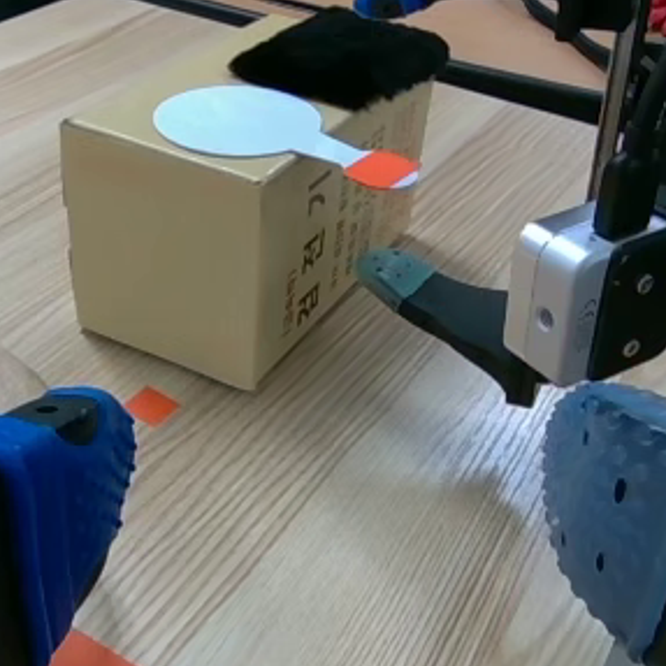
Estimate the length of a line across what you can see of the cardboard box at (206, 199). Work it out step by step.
Real span: about 13.3 cm
Opposite edges: (123, 91), (307, 330)
Span in the image = sqrt((307 - 123)^2 + (330 - 91)^2) = 302 px
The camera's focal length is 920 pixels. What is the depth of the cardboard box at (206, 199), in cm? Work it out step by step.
Distance from the camera = focal length * real span / span in the image = 920 * 13.3 / 302 = 40.5 cm
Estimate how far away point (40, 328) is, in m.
0.435
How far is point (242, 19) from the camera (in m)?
0.781
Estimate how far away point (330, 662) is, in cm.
30.7
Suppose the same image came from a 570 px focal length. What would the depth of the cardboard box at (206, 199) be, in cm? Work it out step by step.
Distance from the camera = focal length * real span / span in the image = 570 * 13.3 / 302 = 25.1 cm
